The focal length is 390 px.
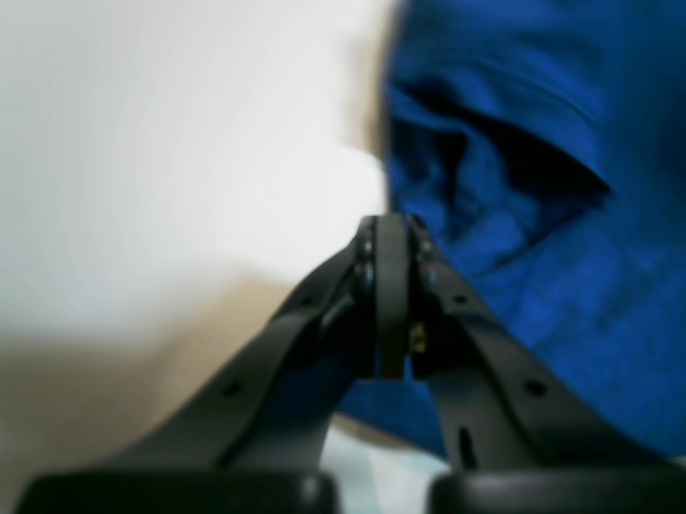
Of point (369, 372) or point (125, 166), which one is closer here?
point (369, 372)

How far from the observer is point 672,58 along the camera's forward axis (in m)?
0.192

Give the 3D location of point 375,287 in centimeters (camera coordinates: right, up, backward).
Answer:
(0.9, -0.8, -10.1)

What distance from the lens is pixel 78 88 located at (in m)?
0.218

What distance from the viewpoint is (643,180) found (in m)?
0.192

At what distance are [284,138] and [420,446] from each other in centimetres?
16.0

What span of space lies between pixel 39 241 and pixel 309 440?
19.3 centimetres

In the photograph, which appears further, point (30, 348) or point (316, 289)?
point (30, 348)

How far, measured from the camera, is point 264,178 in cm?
19.8

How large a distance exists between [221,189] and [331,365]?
0.452 feet

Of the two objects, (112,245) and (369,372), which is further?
(112,245)

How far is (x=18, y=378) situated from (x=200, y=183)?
12.4 cm

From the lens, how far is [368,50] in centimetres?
20.0

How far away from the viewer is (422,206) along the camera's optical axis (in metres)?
0.184

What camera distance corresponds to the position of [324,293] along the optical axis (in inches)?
3.55

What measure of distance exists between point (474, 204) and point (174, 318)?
0.499 feet

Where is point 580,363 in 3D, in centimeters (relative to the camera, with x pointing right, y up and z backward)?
(11.5, -5.1, -17.4)

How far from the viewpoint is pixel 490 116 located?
7.17 inches

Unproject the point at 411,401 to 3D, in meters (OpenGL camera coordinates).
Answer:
(0.032, -0.065, -0.172)

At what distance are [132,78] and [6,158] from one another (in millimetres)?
75

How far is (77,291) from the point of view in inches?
7.91
